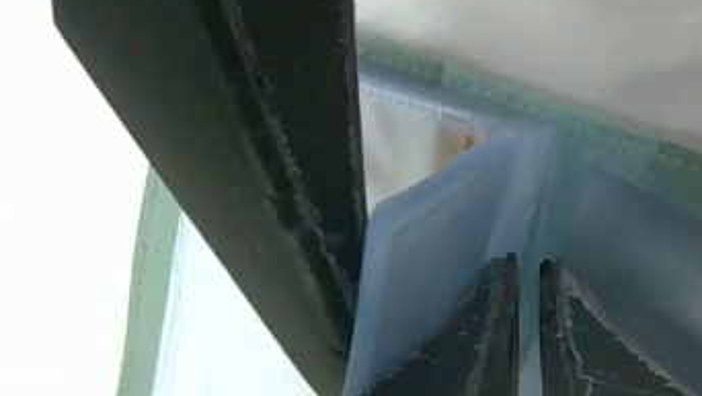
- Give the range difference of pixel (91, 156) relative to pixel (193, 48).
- 0.135 m
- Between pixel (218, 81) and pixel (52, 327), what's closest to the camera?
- pixel (218, 81)
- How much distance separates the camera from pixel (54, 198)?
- 0.229 m
